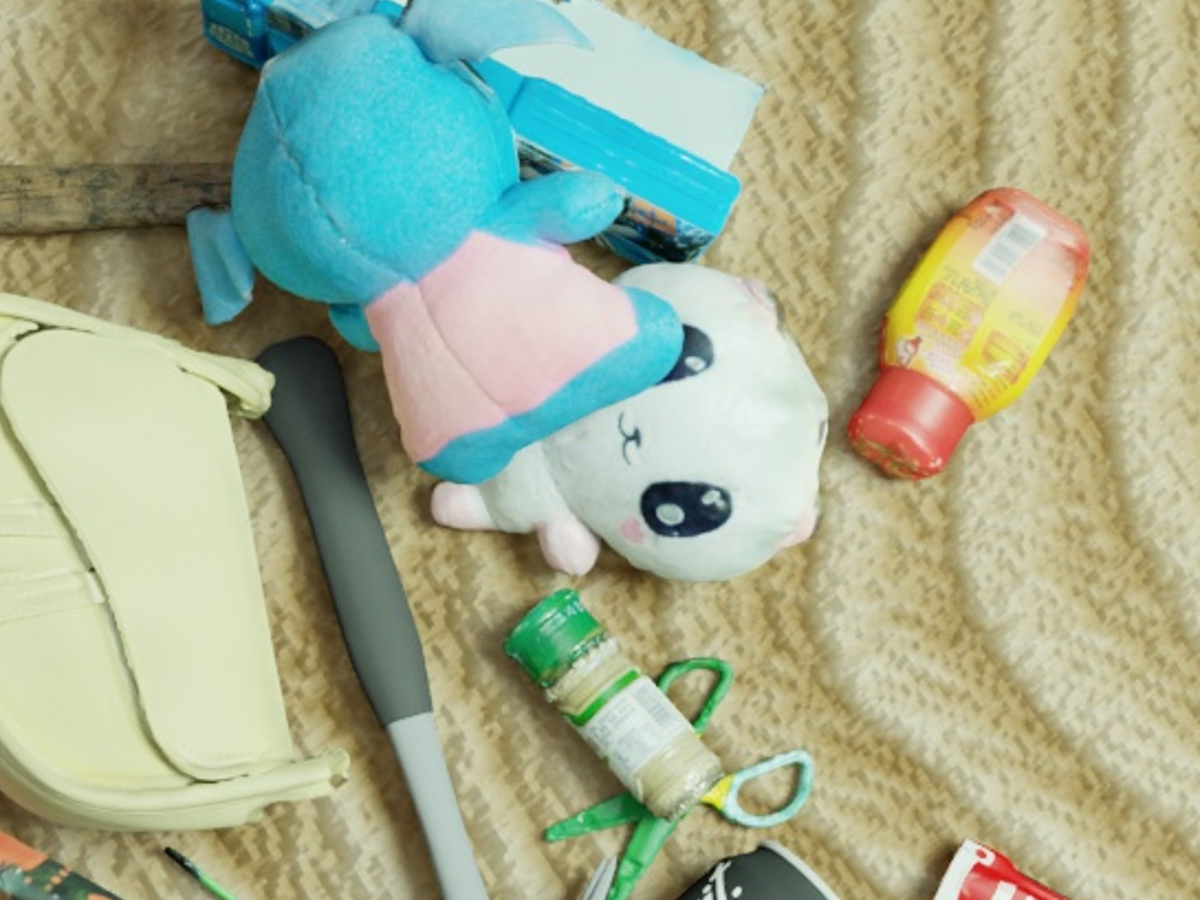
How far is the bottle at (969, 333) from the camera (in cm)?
91.5
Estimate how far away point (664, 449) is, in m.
0.832
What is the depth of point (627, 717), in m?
0.862
